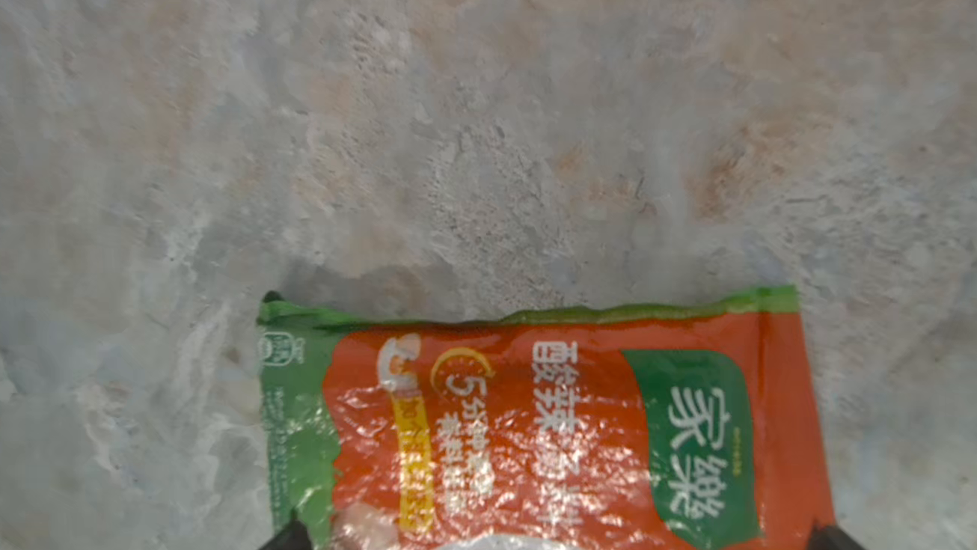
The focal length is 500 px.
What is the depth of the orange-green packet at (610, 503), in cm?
12.1
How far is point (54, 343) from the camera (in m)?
0.147
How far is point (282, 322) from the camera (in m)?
0.125
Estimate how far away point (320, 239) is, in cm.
13.1
